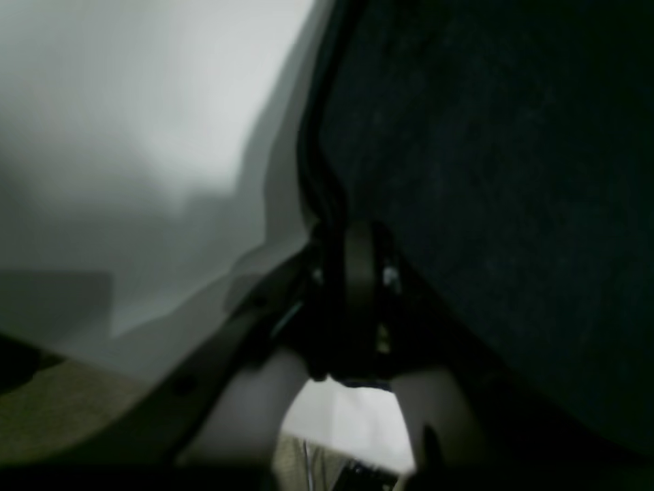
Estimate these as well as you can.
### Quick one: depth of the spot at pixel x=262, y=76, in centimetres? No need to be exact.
approx. 12 centimetres

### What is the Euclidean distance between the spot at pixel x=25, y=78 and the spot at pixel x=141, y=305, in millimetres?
approx. 77 millimetres

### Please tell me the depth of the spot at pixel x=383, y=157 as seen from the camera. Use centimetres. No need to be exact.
approx. 12 centimetres

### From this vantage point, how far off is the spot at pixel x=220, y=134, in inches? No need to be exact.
approx. 5 inches

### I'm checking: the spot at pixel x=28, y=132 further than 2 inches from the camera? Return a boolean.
true

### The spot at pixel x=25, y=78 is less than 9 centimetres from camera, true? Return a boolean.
false

